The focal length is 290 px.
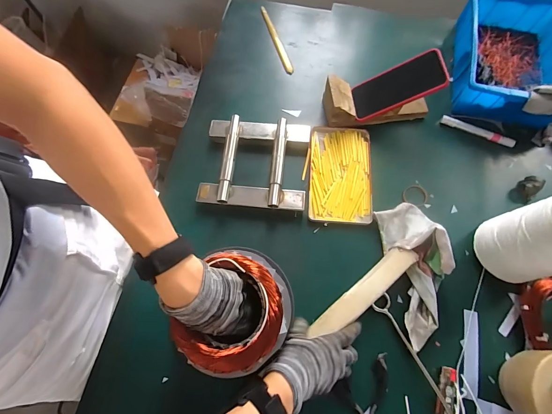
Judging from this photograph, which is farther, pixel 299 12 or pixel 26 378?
pixel 299 12

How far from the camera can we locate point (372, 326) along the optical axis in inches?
18.53

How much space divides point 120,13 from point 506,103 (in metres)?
1.56

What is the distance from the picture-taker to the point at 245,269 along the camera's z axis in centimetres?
35.8

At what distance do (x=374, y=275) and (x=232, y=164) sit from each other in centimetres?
31.2

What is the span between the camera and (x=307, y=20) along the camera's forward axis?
704 millimetres

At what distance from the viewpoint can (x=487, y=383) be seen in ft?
1.44

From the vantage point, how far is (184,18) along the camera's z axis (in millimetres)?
1361

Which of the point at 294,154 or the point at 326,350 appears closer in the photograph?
the point at 326,350

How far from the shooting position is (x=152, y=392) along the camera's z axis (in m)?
0.43

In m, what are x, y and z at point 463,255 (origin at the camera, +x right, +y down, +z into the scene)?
(0.326, 0.084, 0.507)

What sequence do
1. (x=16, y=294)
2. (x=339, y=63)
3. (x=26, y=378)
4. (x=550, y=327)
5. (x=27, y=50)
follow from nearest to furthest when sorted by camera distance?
(x=27, y=50)
(x=16, y=294)
(x=26, y=378)
(x=550, y=327)
(x=339, y=63)

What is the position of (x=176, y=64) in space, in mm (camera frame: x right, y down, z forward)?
(-402, -579, 1182)

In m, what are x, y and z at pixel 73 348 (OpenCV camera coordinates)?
(-0.283, 0.198, 0.407)

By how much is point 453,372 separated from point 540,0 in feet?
2.50

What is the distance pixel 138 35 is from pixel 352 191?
4.747ft

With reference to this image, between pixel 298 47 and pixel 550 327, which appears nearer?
pixel 550 327

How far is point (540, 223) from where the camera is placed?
0.39 meters

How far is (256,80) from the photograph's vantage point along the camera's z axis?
25.14 inches

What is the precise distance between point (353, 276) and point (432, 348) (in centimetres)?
16.1

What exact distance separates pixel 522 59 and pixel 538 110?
0.17 meters

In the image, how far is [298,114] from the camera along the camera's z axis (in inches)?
23.92

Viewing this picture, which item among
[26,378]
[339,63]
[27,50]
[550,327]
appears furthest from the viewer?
[339,63]
